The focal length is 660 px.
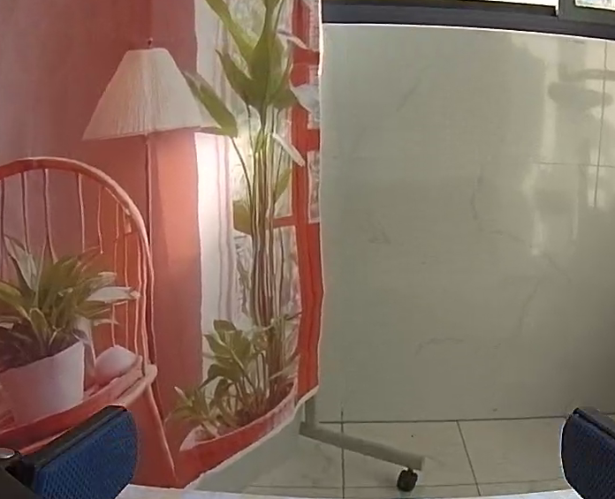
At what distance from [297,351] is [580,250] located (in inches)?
29.22

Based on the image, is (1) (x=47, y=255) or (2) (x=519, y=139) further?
(2) (x=519, y=139)

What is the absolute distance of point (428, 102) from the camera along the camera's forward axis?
1.449 metres

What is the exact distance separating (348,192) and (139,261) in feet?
2.214

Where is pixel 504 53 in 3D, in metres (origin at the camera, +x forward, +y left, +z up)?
(1.412, -0.443, 0.448)

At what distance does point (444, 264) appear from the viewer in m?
1.548

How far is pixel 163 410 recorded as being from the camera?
3.394 ft

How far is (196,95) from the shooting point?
0.993 metres

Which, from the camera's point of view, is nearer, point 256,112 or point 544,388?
point 256,112

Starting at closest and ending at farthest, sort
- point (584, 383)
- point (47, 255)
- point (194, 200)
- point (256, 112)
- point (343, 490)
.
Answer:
1. point (47, 255)
2. point (194, 200)
3. point (256, 112)
4. point (343, 490)
5. point (584, 383)

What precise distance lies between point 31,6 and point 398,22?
36.05 inches

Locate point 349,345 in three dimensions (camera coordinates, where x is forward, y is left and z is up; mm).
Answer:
(1598, -101, -234)

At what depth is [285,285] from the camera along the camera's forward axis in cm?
129.4

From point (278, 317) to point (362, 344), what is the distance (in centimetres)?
38.2

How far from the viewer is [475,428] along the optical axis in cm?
161.1

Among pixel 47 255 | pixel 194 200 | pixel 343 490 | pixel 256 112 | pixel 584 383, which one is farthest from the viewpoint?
pixel 584 383

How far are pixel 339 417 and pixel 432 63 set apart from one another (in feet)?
2.935

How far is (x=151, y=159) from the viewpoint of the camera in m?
0.931

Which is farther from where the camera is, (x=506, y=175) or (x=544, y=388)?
(x=544, y=388)

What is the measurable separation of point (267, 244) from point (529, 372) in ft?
2.705

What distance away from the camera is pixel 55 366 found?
822 millimetres

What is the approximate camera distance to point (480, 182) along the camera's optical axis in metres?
1.496

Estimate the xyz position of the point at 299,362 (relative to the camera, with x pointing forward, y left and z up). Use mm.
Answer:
(1362, 17, -234)
